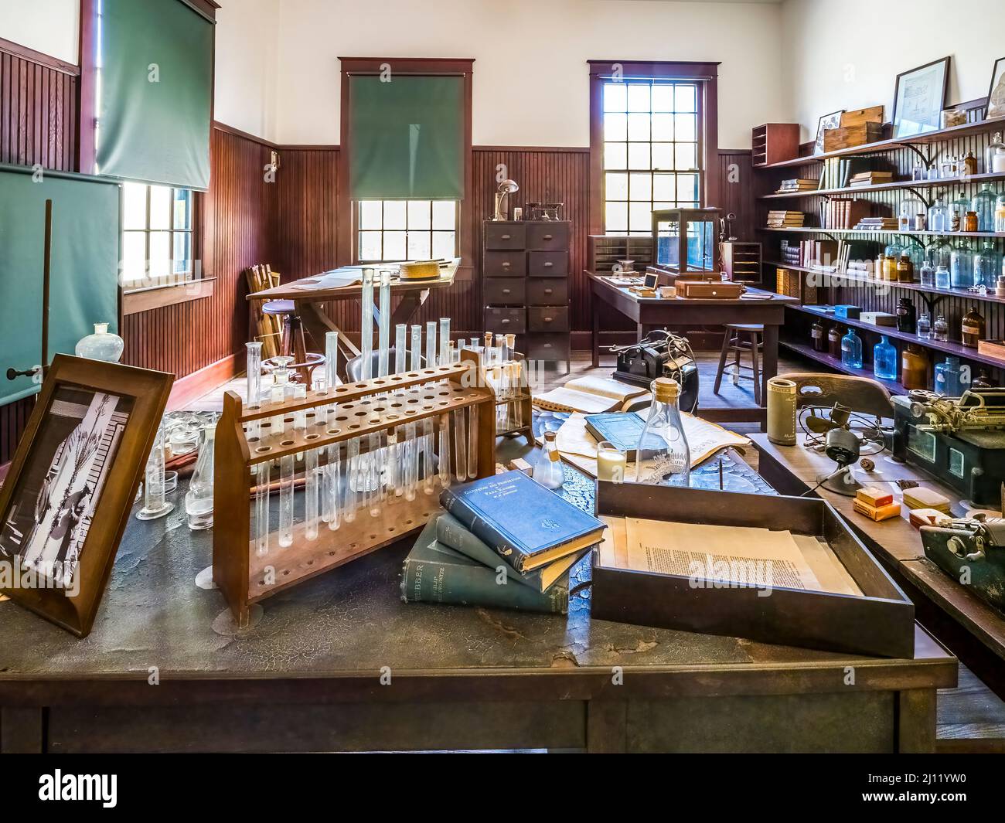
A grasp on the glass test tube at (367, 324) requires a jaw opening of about 20 mm.
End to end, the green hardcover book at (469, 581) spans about 198 mm.
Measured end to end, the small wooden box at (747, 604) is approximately 361 mm.
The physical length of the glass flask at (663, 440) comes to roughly 170 mm.
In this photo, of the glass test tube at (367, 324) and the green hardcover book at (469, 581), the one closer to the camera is the green hardcover book.
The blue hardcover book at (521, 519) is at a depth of 967 mm.
